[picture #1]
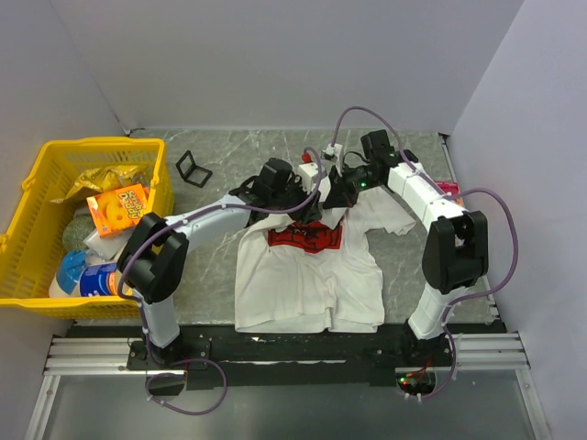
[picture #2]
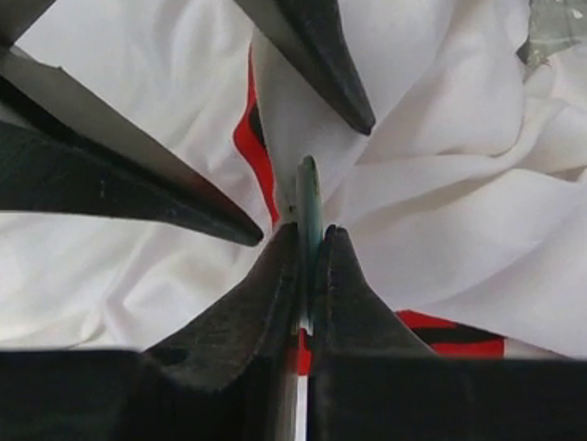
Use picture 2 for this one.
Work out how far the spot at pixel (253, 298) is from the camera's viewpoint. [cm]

10.0

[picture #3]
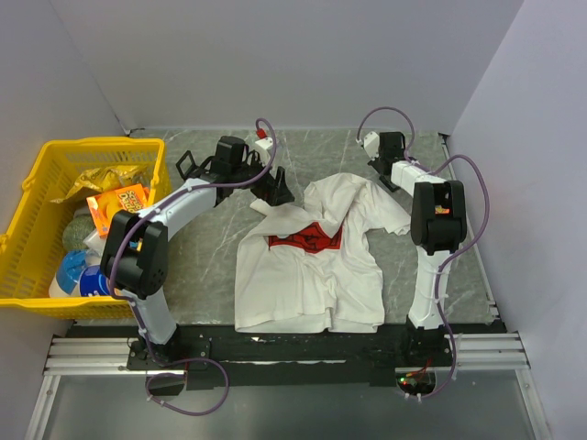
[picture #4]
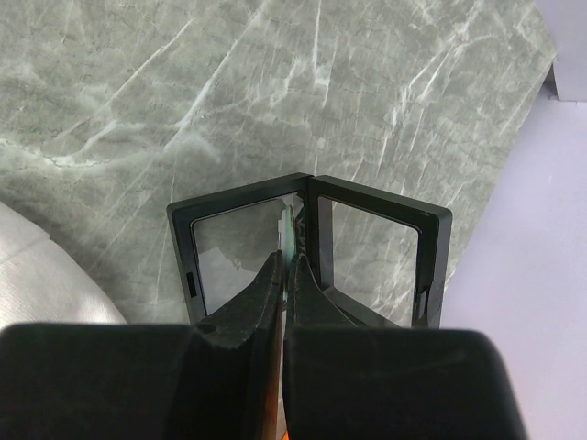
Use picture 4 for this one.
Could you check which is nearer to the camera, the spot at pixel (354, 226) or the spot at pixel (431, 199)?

spot at pixel (354, 226)

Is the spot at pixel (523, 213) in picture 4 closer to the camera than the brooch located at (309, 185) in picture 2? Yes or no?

No

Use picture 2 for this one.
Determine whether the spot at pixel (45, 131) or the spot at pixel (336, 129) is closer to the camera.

spot at pixel (45, 131)

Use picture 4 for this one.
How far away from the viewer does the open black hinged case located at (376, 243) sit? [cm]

23.4

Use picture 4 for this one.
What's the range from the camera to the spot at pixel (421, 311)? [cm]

13.4

